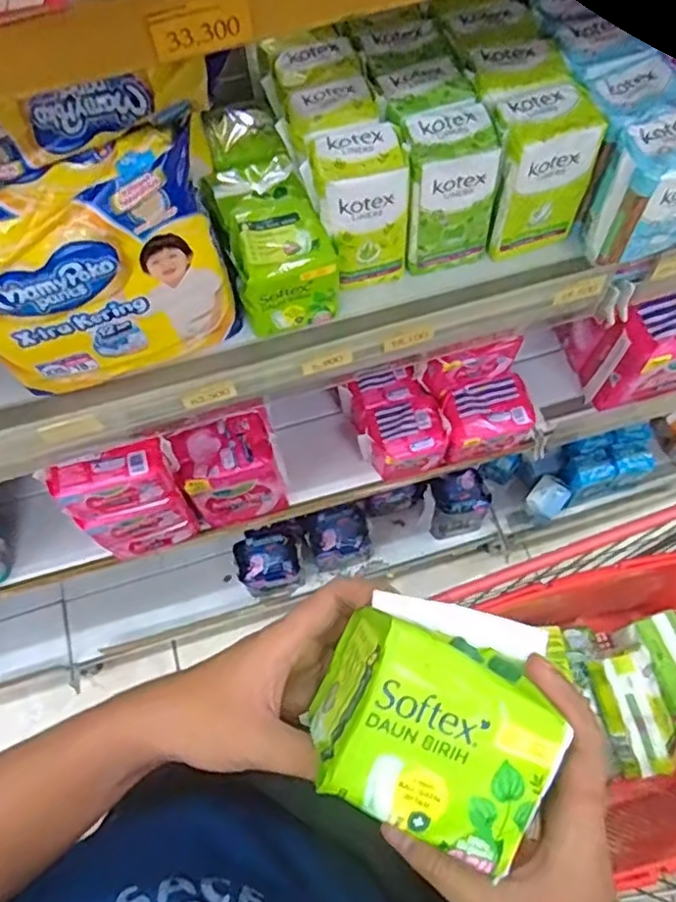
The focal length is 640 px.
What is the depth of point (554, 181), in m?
0.598
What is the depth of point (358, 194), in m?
0.586
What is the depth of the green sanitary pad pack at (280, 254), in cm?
64.8
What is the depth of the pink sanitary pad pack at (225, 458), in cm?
89.6
